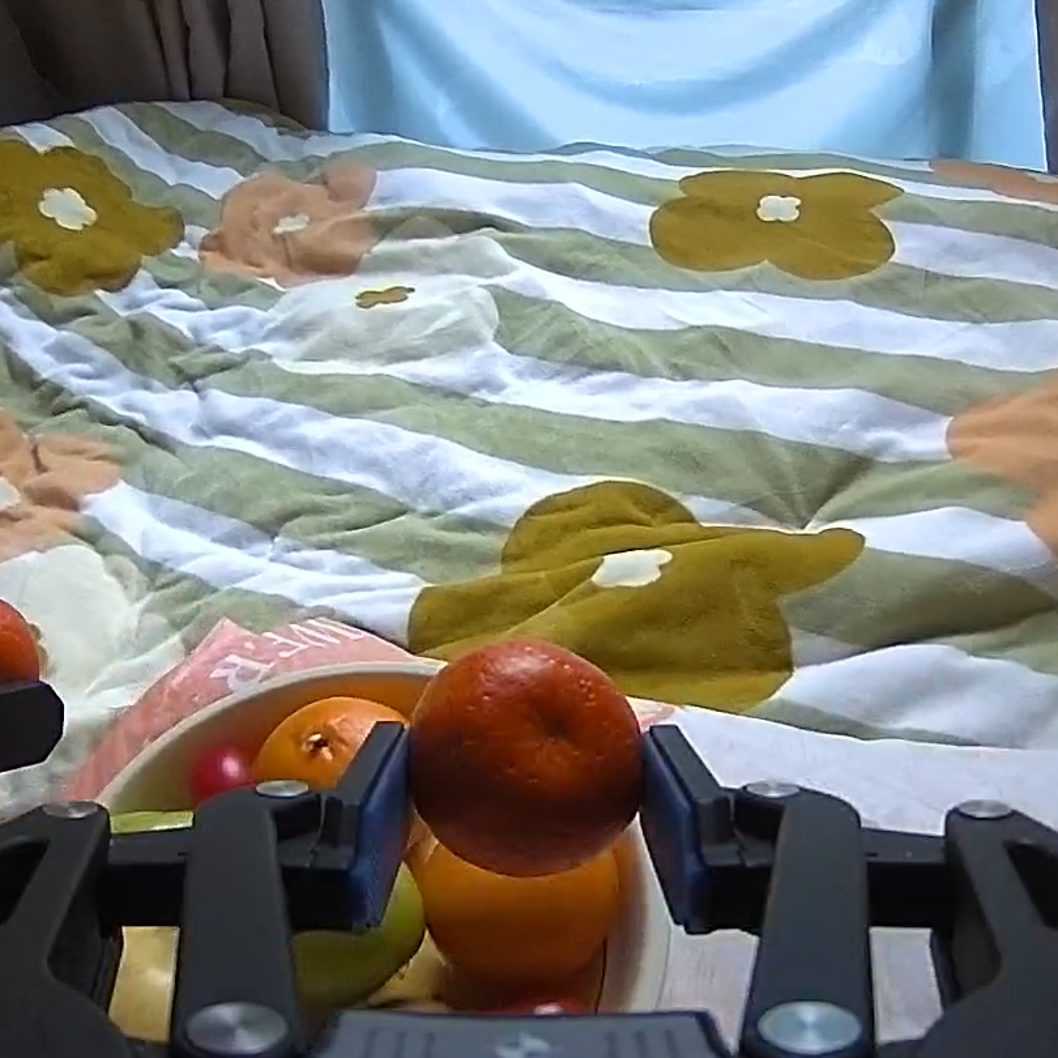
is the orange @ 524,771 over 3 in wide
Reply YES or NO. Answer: NO
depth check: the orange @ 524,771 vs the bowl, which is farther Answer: the bowl
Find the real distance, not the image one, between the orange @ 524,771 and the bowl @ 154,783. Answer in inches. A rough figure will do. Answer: 10 in
